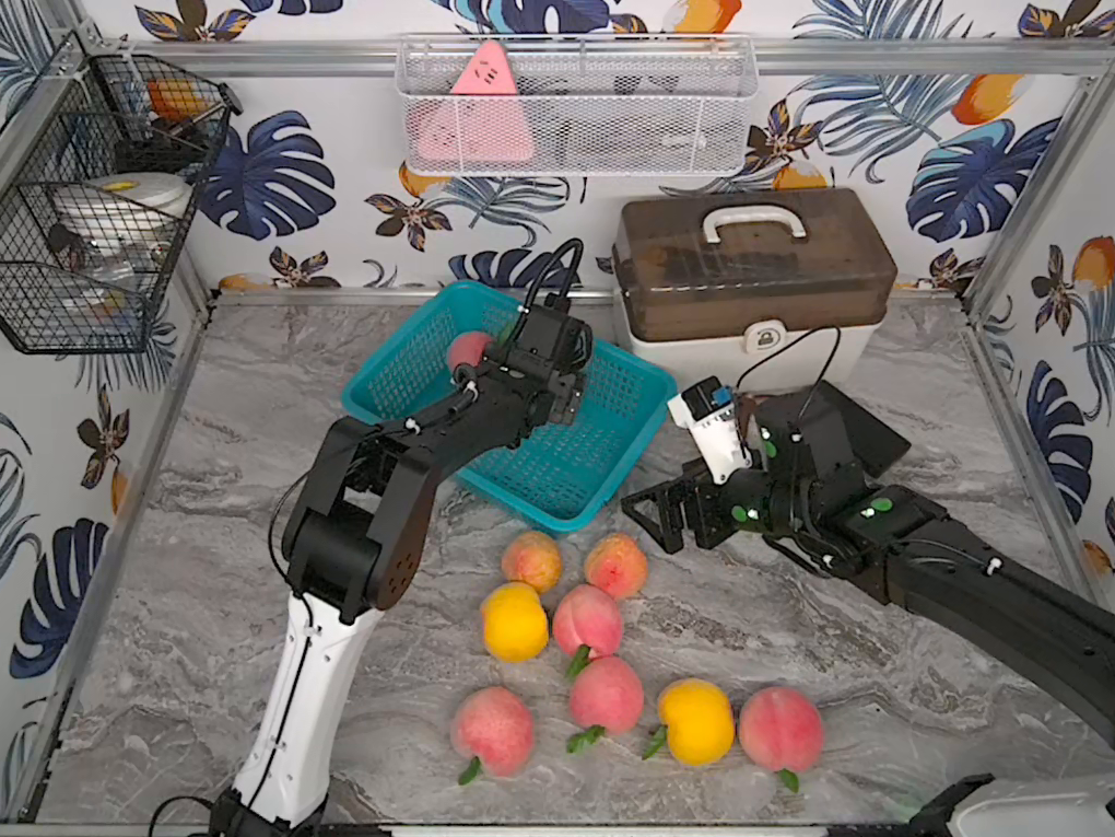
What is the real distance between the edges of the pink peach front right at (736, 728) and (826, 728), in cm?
8.6
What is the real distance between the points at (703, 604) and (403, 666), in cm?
34.3
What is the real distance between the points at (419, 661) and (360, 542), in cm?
33.8
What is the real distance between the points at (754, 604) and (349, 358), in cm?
64.3
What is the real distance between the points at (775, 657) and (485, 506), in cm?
37.8
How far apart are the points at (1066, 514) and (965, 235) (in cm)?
41.4
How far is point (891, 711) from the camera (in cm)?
85.9
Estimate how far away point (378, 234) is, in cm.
120.4
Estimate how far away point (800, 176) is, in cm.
111.5
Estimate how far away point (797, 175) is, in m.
1.11
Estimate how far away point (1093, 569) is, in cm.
101.5
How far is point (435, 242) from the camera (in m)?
1.21
